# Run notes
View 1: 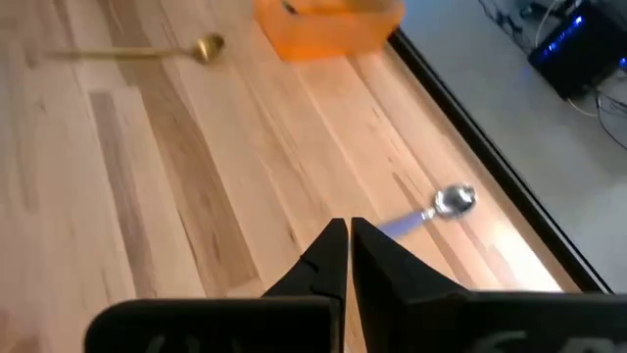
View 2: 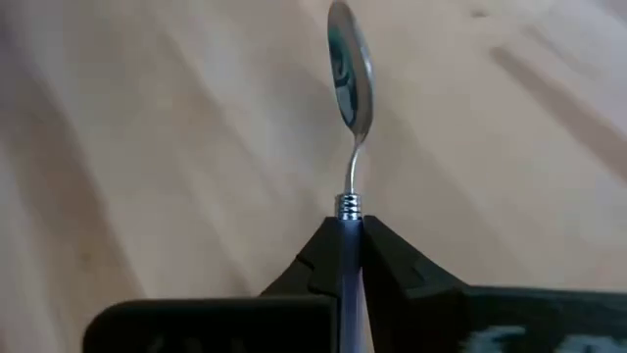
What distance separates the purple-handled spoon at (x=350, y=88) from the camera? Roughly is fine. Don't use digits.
Eleven centimetres
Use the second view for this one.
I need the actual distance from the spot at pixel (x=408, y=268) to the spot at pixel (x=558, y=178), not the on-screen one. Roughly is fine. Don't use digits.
Eight centimetres
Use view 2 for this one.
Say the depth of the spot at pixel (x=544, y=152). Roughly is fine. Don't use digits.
Twelve centimetres
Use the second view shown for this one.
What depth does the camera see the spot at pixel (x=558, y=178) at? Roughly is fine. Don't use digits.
Eleven centimetres
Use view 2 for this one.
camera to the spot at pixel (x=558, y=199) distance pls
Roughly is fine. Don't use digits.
Eleven centimetres
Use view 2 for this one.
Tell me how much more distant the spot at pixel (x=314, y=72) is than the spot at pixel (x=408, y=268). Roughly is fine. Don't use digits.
Seven centimetres
